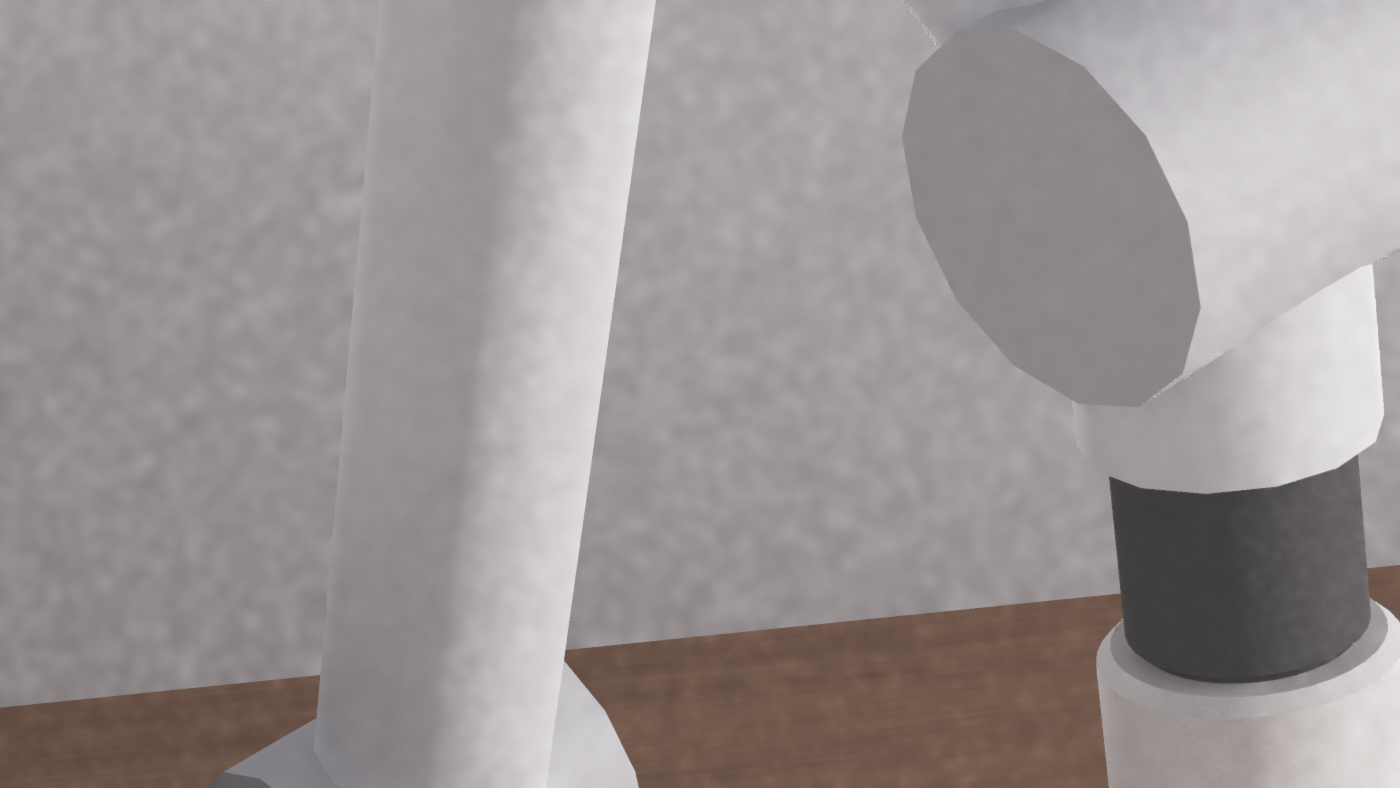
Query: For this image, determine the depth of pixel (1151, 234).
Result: 41.2 in, roughly.
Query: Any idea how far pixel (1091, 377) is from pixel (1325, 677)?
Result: My estimate is 3.6 in.
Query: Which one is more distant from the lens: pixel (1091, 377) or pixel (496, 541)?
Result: Pixel (496, 541), it's more distant.
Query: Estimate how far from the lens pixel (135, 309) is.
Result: Roughly 67.2 in.
